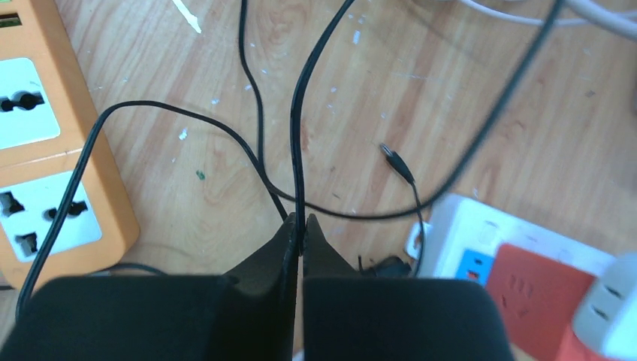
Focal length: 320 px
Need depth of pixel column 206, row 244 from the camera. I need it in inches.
7.7 inches

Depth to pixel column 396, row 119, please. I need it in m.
0.228 metres

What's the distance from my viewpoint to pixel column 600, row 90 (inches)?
11.4 inches

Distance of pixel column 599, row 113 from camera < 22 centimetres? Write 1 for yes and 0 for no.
0

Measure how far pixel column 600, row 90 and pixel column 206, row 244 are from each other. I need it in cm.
35.7 centimetres

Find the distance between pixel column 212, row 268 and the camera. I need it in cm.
19.8 centimetres

